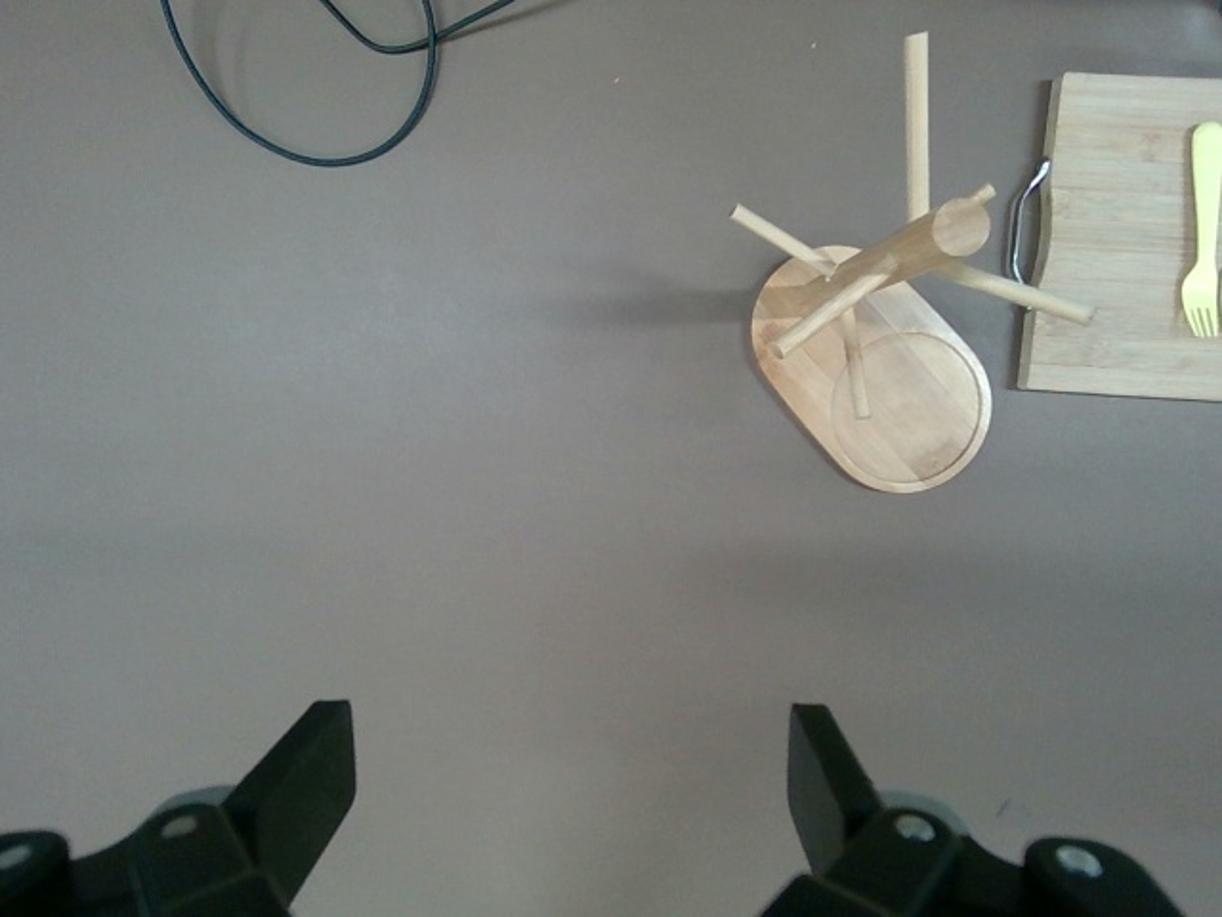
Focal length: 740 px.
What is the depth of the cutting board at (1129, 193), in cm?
55.3
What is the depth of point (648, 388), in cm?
60.3
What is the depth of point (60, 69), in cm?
58.8
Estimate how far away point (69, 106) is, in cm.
59.0
